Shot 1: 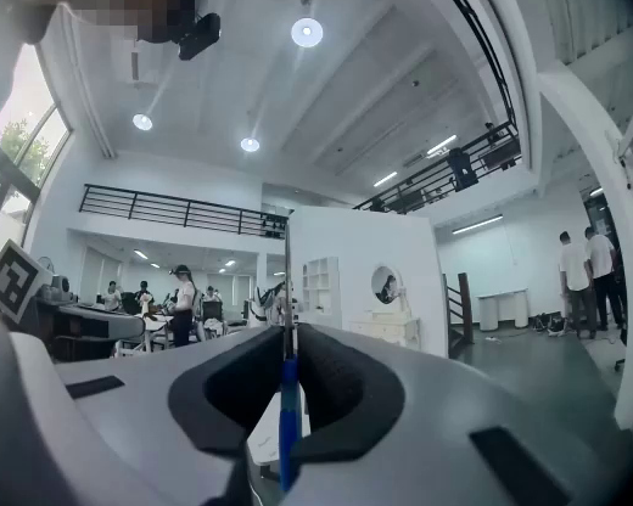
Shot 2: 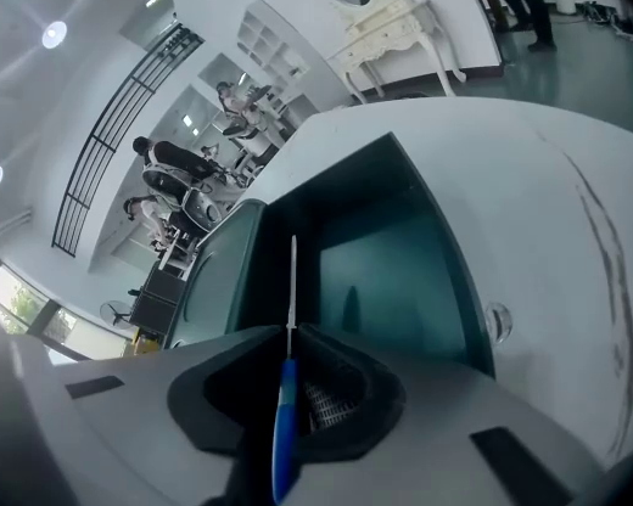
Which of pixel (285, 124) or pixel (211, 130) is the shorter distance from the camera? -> pixel (285, 124)
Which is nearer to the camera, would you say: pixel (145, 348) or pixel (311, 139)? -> pixel (311, 139)
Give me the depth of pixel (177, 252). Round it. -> about 2.2 meters
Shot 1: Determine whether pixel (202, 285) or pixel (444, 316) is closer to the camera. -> pixel (444, 316)
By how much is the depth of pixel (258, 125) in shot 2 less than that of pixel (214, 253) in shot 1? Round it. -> 2.3 meters
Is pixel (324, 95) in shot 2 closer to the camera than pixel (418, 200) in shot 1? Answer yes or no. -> yes
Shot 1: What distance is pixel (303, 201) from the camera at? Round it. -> about 7.7 meters
